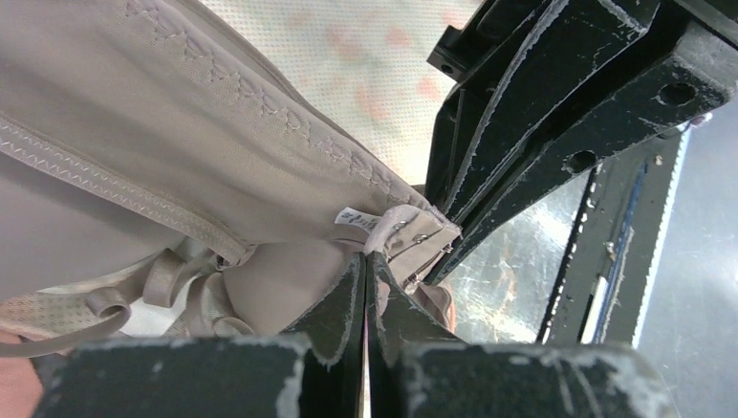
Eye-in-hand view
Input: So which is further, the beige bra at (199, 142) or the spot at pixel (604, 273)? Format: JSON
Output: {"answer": "spot at pixel (604, 273)"}
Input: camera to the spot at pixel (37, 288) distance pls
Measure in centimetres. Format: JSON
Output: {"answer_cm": 17.3}
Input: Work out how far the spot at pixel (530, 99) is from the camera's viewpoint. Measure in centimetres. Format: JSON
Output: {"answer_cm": 12.4}
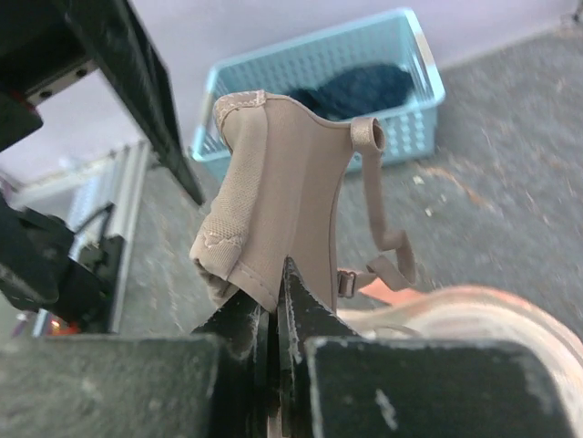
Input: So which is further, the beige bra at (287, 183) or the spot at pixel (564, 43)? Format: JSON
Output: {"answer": "spot at pixel (564, 43)"}
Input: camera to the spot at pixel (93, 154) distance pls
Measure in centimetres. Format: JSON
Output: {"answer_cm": 70.2}
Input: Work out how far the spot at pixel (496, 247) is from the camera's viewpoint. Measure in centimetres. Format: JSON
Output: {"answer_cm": 38.5}
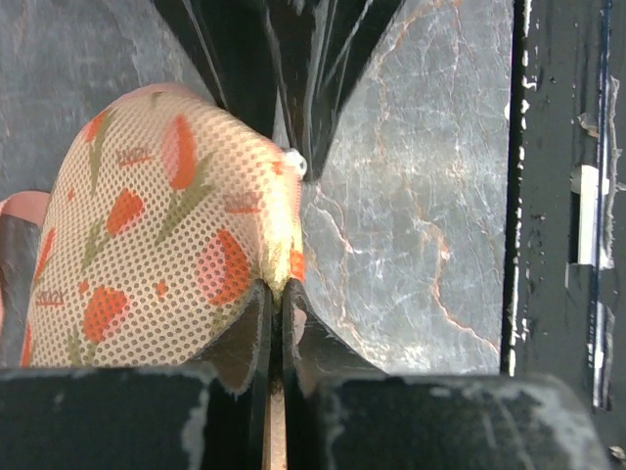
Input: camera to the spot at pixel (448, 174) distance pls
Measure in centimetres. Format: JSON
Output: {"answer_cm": 29.1}
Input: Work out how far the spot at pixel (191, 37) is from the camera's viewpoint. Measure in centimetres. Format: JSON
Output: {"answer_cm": 12.8}
